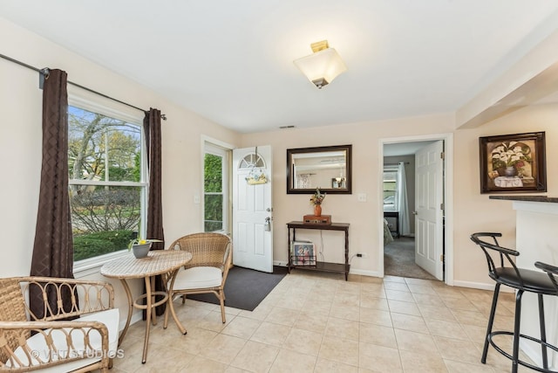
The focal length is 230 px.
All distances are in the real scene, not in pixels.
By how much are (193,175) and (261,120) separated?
1.28 meters

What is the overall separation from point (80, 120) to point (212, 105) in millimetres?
1332

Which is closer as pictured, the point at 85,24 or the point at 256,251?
the point at 85,24

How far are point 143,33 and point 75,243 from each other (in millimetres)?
1716

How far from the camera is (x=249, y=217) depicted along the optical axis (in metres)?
3.84

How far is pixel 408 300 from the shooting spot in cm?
272

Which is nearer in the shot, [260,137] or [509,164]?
[509,164]

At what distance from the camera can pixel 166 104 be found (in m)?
2.68

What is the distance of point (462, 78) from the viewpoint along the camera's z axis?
2.19 m

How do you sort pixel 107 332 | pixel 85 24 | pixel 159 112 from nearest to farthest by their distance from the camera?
pixel 107 332 < pixel 85 24 < pixel 159 112

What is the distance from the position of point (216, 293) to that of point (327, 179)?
2.35 m

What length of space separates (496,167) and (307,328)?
118 inches

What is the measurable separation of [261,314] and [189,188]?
1728 millimetres

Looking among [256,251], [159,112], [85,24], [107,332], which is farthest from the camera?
[256,251]

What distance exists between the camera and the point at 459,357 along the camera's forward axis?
177 cm

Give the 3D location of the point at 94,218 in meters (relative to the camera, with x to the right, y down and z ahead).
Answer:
(-1.63, 0.28, 2.04)

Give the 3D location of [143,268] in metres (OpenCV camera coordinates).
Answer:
(-1.06, 0.64, 1.81)

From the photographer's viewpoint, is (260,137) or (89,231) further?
(260,137)

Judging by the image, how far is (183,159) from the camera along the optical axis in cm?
289

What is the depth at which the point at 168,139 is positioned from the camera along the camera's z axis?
2.69 metres

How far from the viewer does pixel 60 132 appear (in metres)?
1.62

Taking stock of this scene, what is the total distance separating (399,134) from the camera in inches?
133

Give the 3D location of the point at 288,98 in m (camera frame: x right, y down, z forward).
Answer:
(0.11, -1.02, 2.68)
